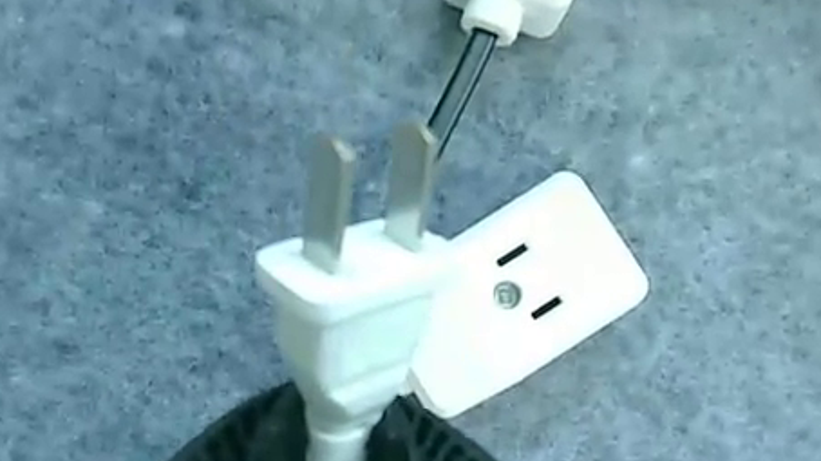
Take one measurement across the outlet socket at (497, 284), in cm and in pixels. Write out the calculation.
Physical size: about 2.9 cm
Opposite edges: (464, 233), (548, 362)
Size in pixels = sqrt((548 - 464)^2 + (362 - 233)^2) = 154 px
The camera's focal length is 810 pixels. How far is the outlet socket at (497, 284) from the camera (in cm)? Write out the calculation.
Depth = focal length * physical size / size in pixels = 810 * 2.9 / 154 = 15.3 cm
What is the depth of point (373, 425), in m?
0.120
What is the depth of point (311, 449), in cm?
11.9
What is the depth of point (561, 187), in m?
0.155
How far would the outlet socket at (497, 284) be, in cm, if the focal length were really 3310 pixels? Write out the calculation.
Depth = focal length * physical size / size in pixels = 3310 * 2.9 / 154 = 62.3 cm
